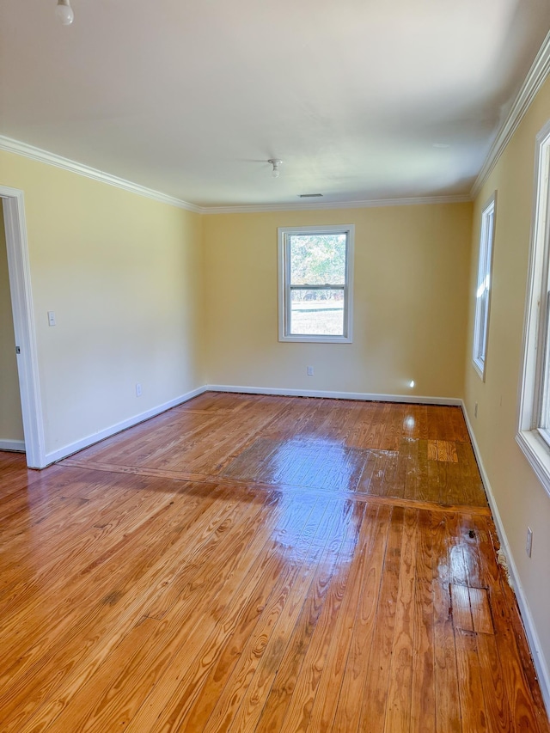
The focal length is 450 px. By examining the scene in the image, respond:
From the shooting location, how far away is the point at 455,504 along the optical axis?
3000mm

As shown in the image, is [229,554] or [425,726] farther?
[229,554]

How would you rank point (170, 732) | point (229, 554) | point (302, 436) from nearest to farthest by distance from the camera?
point (170, 732) < point (229, 554) < point (302, 436)

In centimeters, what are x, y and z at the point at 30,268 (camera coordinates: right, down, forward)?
(-188, -75, 346)

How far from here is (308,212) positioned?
571cm

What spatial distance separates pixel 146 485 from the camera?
3.35m

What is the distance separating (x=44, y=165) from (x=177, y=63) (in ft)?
6.43

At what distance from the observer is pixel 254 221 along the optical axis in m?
5.91

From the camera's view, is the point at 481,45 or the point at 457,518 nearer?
the point at 481,45

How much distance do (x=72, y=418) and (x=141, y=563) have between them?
1998 mm

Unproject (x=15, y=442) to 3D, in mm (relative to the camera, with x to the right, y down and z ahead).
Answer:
(-2354, 693, 4078)

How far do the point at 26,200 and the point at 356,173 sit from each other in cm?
275

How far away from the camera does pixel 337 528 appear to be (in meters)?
2.71

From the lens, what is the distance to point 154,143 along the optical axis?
10.6ft

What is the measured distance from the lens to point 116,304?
176 inches

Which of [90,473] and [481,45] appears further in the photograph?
[90,473]

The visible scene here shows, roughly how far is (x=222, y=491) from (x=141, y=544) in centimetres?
77

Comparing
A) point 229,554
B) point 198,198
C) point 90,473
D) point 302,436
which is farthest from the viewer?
point 198,198

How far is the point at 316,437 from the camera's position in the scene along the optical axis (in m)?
4.40

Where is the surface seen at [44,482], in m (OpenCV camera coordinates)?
(-1.74, 0.88, 3.40)

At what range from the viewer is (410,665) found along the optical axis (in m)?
1.72

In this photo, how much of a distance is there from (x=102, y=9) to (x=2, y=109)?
1343mm

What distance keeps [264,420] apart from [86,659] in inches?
132
